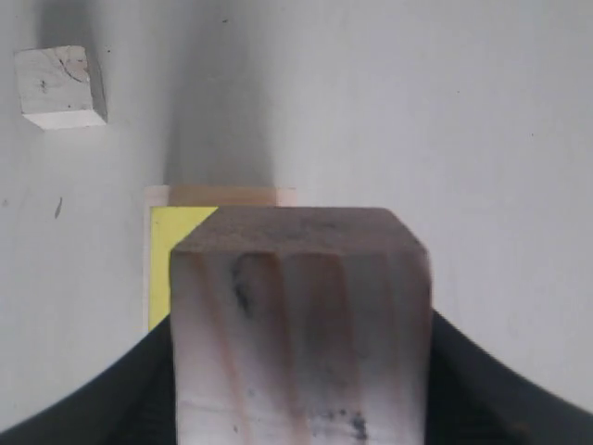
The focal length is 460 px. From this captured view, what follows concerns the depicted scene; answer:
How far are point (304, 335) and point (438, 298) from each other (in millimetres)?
298

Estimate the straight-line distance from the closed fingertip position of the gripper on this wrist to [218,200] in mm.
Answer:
134

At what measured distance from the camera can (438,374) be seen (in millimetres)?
83

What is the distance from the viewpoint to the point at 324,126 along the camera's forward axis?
34.7 centimetres

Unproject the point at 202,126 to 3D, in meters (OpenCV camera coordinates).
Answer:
(-0.067, -0.056, 0.331)

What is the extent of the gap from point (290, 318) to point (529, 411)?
0.038 m

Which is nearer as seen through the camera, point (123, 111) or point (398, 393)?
point (398, 393)

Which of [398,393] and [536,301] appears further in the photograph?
[536,301]

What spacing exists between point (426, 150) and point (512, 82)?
0.098m

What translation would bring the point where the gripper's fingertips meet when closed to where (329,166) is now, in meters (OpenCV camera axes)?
(0.024, -0.062, 0.224)

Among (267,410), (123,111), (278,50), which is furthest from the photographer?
(278,50)

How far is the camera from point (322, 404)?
0.072 m

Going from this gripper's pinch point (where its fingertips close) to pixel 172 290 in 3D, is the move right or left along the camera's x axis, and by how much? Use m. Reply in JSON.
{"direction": "left", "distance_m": 0.023}

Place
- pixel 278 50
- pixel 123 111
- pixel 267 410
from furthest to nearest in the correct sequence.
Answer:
pixel 278 50
pixel 123 111
pixel 267 410

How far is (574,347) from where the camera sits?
36.9cm

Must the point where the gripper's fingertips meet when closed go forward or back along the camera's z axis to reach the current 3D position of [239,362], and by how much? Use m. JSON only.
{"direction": "back", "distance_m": 0.040}

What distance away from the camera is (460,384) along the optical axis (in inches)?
2.93

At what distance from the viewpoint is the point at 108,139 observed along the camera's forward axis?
0.319 meters

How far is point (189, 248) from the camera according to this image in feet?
0.257

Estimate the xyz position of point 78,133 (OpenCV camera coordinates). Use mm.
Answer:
(-149, -49, 315)

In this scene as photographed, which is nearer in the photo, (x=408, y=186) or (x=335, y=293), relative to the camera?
(x=335, y=293)

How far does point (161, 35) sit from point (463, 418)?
12.83 inches

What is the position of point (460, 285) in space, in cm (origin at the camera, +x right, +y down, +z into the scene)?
(12.8, 6.3, 35.6)

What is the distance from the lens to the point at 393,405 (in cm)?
7.1

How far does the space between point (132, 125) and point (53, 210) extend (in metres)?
0.077

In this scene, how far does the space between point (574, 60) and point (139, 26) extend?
0.357 meters

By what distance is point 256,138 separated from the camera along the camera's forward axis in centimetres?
33.7
